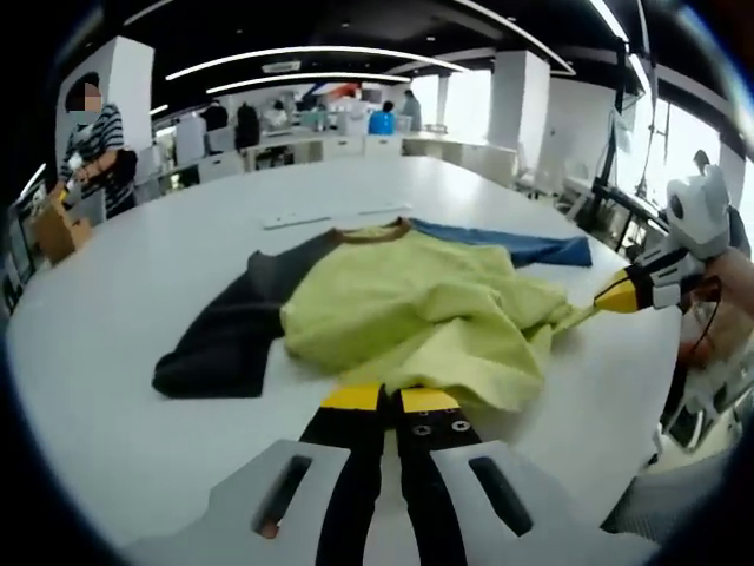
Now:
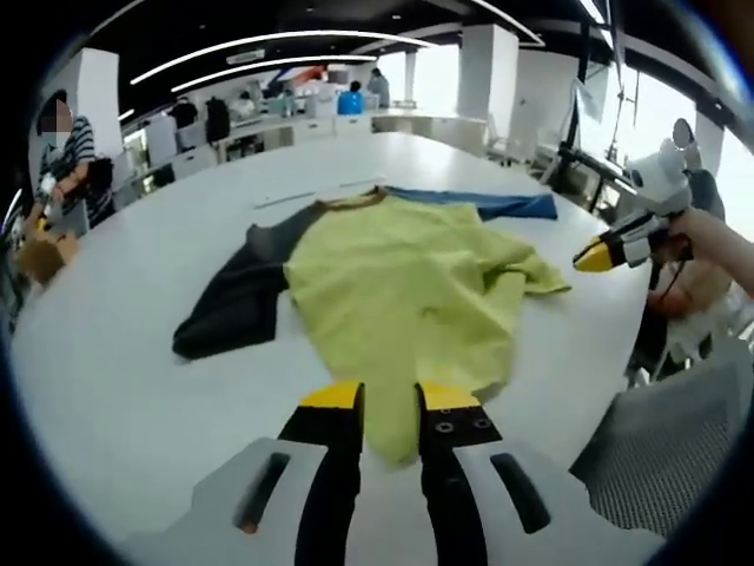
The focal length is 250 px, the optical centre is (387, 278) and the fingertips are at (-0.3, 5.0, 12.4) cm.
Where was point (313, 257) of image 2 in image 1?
[317, 300]
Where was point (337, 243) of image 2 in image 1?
[348, 284]
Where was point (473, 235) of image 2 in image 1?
[502, 286]
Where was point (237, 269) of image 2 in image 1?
[230, 303]
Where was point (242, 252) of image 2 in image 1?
[239, 282]
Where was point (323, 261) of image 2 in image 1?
[327, 306]
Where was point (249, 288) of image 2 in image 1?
[240, 327]
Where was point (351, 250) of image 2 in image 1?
[361, 296]
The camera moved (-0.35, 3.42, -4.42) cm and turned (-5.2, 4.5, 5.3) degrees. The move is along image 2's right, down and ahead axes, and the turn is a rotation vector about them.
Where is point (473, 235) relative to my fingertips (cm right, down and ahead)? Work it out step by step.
Same point in image 1: (502, 286)
Lens distortion: too large to triangulate
Depth ≈ 33.5 cm
Right of the camera ≈ 12.1 cm
Down from the camera ≈ -6.2 cm
Offset = (right, down, depth) - fingertips = (12.1, -6.2, 33.5) - (-0.3, 5.0, 12.4) = (12.4, -11.2, 21.1) cm
Between the fingers? no
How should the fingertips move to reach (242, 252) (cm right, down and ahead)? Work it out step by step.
Same point in image 1: (239, 282)
Lens distortion: significant, but it mostly cancels in the depth
Without the rotation = (239, 282) rotated by (5.2, -4.5, -5.3) degrees = (211, 274)
Disparity in x = 211 - 242 = -31 px
Pixels from centre = 211 - 387 = -176 px
Depth = (focal length × move right - pixels from centre × move ahead) / disparity = (250 × (-0.35) - (-176) × (-4.42)) / (-31) = (-87.5 - 777.92) / (-31) = -865.42 / (-31) = 27.9 cm
Right of the camera ≈ -18.5 cm
Down from the camera ≈ -3.3 cm
Offset = (right, down, depth) - fingertips = (-18.5, -3.3, 27.9) - (-0.3, 5.0, 12.4) = (-18.2, -8.3, 15.5) cm
Between the fingers? no
